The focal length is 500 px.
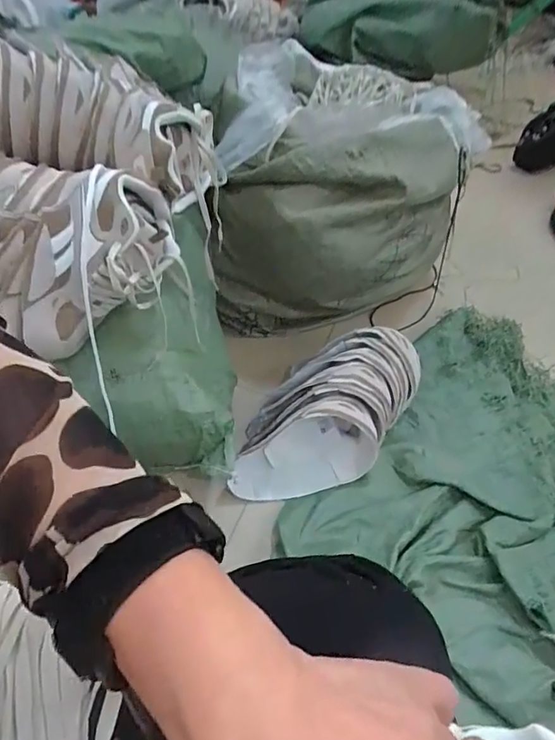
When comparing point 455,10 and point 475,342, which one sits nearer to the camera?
point 475,342

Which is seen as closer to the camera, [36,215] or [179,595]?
[179,595]

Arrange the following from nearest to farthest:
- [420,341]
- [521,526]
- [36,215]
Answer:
[36,215], [521,526], [420,341]

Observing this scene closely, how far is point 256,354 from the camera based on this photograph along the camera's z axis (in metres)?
0.996

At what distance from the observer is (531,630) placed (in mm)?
664

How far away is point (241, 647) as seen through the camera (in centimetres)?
16.8

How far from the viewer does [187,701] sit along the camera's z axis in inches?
6.02

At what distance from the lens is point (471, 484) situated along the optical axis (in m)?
0.798

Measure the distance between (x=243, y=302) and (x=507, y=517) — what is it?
1.907 feet

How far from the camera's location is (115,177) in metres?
0.533

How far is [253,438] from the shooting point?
0.799 metres

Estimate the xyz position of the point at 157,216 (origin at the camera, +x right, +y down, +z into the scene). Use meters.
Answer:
(-0.146, -0.186, 0.604)

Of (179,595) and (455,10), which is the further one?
(455,10)

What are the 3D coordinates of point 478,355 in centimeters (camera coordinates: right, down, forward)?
(38.4, -2.8, 95.0)

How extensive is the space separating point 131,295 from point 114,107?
0.714 ft

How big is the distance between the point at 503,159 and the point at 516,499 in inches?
38.39

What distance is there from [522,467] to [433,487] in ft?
0.478

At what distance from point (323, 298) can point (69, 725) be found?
2.420ft

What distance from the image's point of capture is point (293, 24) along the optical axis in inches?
48.52

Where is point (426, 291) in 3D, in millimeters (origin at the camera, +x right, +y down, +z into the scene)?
(324, -171, 1079)

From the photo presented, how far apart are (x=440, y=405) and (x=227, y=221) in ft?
1.621

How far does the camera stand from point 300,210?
0.761 meters

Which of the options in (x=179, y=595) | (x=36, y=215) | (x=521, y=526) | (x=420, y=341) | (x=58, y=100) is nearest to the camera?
(x=179, y=595)
